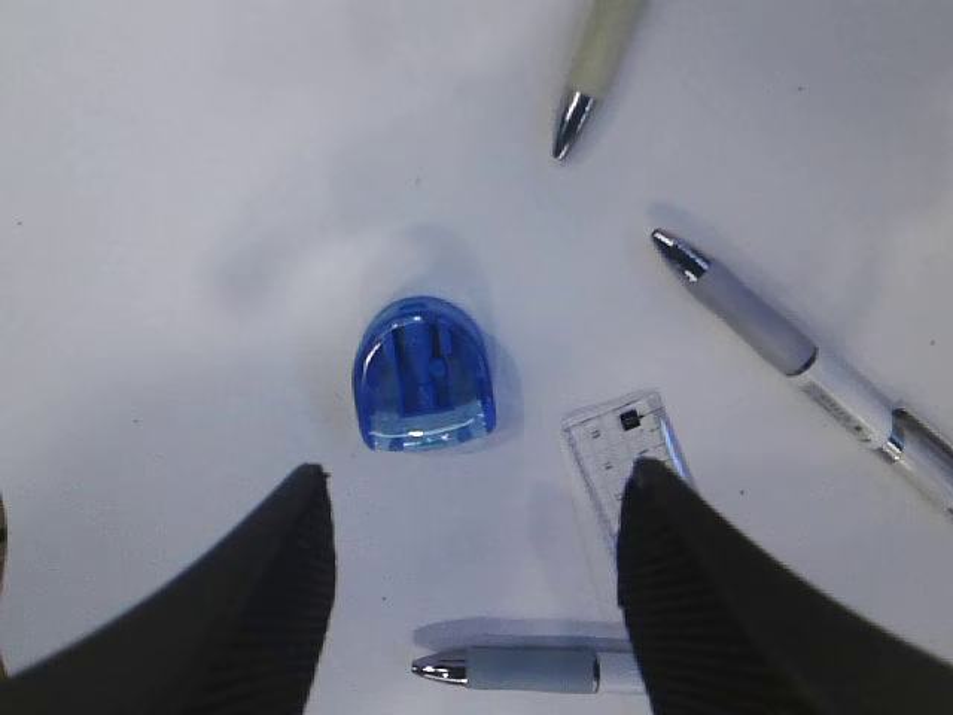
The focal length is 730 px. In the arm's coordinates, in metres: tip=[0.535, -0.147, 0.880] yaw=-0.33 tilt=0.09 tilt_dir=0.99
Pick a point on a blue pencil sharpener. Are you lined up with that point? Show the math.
Blue pencil sharpener: at (422, 368)
Going straight down, the gripper lands at: (461, 343)
Error right in the picture ≈ -0.010 m
Error up in the picture ≈ -0.007 m
Picture right, in the arm's axes = (cos(yaw), sin(yaw)) = (cos(-0.33), sin(-0.33)) = (0.946, -0.324)
Picture up, in the arm's axes = (-sin(yaw), cos(yaw)) = (0.324, 0.946)
Move = error right · picture right + error up · picture up = -0.010 · (0.946, -0.324) + (-0.007) · (0.324, 0.946) = (-0.012, -0.003) m
Target = tip + move = (0.535, -0.147) + (-0.012, -0.003) = (0.523, -0.150) m
Distance to move = √((-0.012)² + (-0.003)²) = 0.012 m
Lined up (within 0.02 m)? 0.012 < 0.02, so yes
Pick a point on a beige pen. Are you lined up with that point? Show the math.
Beige pen: at (611, 26)
Going straight down, the gripper lands at: (461, 343)
Error right in the picture ≈ 0.037 m
Error up in the picture ≈ 0.074 m
Picture right, in the arm's axes = (cos(yaw), sin(yaw)) = (cos(-0.33), sin(-0.33)) = (0.946, -0.324)
Picture up, in the arm's axes = (-sin(yaw), cos(yaw)) = (0.324, 0.946)
Move = error right · picture right + error up · picture up = 0.037 · (0.946, -0.324) + 0.074 · (0.324, 0.946) = (0.059, 0.058) m
Target = tip + move = (0.535, -0.147) + (0.059, 0.058) = (0.594, -0.089) m
Distance to move = √(0.059² + 0.058²) = 0.083 m
Lined up (within 0.02 m)? 0.083 ≥ 0.02, so no
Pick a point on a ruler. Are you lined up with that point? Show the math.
Ruler: at (606, 435)
Going straight down, the gripper lands at: (461, 343)
Error right in the picture ≈ 0.041 m
Error up in the picture ≈ -0.034 m
Picture right, in the arm's axes = (cos(yaw), sin(yaw)) = (cos(-0.33), sin(-0.33)) = (0.946, -0.324)
Picture up, in the arm's axes = (-sin(yaw), cos(yaw)) = (0.324, 0.946)
Move = error right · picture right + error up · picture up = 0.041 · (0.946, -0.324) + (-0.034) · (0.324, 0.946) = (0.028, -0.045) m
Target = tip + move = (0.535, -0.147) + (0.028, -0.045) = (0.563, -0.192) m
Distance to move = √(0.028² + (-0.045)²) = 0.053 m
Lined up (within 0.02 m)? 0.053 ≥ 0.02, so no
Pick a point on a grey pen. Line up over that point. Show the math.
Grey pen: at (885, 428)
Going straight down, the gripper lands at: (461, 343)
Error right in the picture ≈ 0.118 m
Error up in the picture ≈ -0.029 m
Picture right, in the arm's axes = (cos(yaw), sin(yaw)) = (cos(-0.33), sin(-0.33)) = (0.946, -0.324)
Picture up, in the arm's axes = (-sin(yaw), cos(yaw)) = (0.324, 0.946)
Move = error right · picture right + error up · picture up = 0.118 · (0.946, -0.324) + (-0.029) · (0.324, 0.946) = (0.102, -0.066) m
Target = tip + move = (0.535, -0.147) + (0.102, -0.066) = (0.637, -0.213) m
Distance to move = √(0.102² + (-0.066)²) = 0.121 m
Lined up before moving (within 0.02 m)? 0.121 ≥ 0.02, so no
